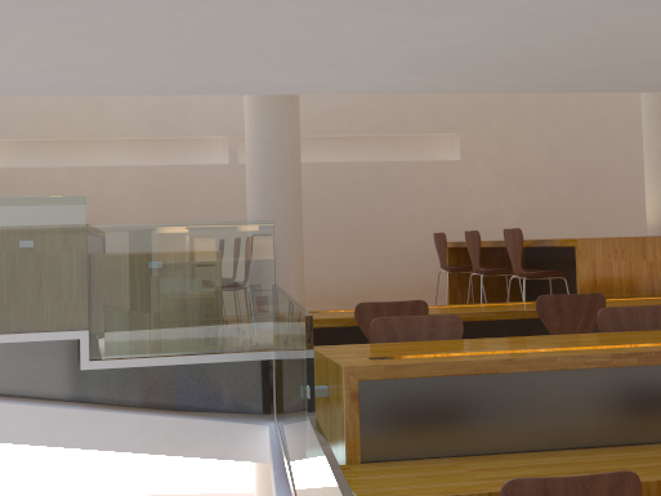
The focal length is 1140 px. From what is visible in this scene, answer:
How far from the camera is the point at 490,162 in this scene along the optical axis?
427 inches

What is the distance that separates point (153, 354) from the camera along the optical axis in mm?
6668

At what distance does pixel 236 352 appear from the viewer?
6825 mm

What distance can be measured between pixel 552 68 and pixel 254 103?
715cm

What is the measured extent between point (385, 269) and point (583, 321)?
471cm

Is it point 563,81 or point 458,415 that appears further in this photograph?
point 458,415

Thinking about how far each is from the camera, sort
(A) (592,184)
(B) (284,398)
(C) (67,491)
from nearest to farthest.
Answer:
(B) (284,398) < (C) (67,491) < (A) (592,184)

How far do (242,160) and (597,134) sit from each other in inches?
136

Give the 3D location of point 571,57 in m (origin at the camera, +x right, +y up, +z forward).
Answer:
(0.32, 0.25, 1.50)

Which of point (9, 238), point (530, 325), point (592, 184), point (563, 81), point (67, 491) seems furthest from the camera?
point (592, 184)

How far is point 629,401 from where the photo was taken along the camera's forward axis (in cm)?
387

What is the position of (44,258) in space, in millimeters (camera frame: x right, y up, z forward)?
(-1620, -55, 6525)

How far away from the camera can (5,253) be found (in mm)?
6475

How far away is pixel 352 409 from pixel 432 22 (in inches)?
102

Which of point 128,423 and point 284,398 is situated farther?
point 128,423

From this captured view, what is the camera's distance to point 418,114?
10746mm

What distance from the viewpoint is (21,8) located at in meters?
1.11

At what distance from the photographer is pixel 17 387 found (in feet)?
22.0

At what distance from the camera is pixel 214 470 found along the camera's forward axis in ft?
34.6

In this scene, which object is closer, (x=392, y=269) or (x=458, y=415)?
(x=458, y=415)

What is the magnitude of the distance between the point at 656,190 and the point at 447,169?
3.19 metres

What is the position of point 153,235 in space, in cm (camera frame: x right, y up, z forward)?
(-102, 8, 667)

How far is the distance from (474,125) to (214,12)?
9845 millimetres
